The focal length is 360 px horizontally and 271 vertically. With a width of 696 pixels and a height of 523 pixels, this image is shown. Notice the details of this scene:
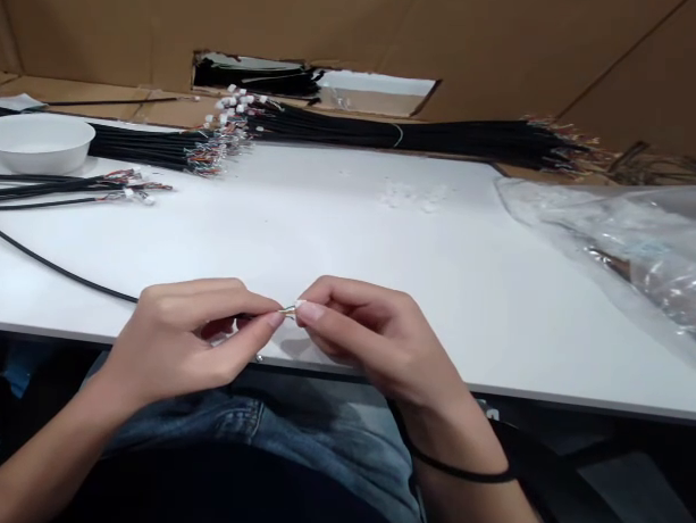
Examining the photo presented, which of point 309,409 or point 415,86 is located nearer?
point 309,409

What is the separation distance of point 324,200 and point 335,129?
0.628 ft

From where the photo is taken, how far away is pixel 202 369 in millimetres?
167

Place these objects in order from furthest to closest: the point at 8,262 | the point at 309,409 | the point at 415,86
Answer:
the point at 415,86, the point at 309,409, the point at 8,262

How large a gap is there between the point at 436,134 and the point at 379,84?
54.5 cm

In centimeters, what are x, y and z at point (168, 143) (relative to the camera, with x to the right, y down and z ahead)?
(-19.5, -18.1, 36.9)

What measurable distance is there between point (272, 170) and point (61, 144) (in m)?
0.244

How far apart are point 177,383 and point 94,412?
55mm

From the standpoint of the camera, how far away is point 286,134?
0.515 metres

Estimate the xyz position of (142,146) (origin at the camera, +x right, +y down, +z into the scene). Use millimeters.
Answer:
(-220, -174, 352)

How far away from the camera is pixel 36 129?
265mm

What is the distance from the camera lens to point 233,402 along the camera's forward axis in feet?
1.036

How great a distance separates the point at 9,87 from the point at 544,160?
0.811 meters

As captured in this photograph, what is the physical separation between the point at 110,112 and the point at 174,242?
35.7cm

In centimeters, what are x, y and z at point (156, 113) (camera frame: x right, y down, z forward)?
(-27.1, -29.6, 47.5)

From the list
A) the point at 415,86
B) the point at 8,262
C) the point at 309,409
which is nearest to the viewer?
the point at 8,262

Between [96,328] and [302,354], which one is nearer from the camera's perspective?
[96,328]

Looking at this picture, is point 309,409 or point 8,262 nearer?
point 8,262

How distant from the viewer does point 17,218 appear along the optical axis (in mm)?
231

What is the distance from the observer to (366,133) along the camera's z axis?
22.00 inches

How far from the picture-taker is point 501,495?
9.35 inches

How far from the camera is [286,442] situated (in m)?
0.322

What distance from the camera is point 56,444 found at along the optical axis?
15.4 cm
